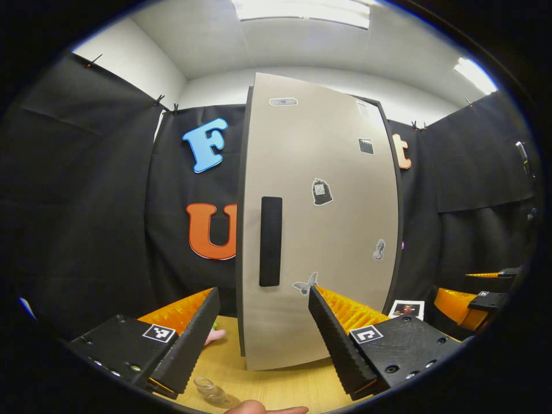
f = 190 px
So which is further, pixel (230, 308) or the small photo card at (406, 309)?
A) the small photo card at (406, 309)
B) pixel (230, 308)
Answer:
B
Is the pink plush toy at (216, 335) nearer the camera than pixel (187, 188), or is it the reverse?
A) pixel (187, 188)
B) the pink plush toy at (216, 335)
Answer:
B
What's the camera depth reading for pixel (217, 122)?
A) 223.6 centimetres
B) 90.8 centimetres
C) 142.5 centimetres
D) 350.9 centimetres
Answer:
B
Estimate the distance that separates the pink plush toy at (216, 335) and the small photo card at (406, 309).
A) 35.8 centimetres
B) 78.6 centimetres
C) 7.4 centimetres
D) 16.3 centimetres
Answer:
B
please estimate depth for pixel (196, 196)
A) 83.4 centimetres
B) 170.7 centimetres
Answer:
A
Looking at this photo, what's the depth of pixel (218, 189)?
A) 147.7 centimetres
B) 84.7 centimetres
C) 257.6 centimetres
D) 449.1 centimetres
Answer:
B
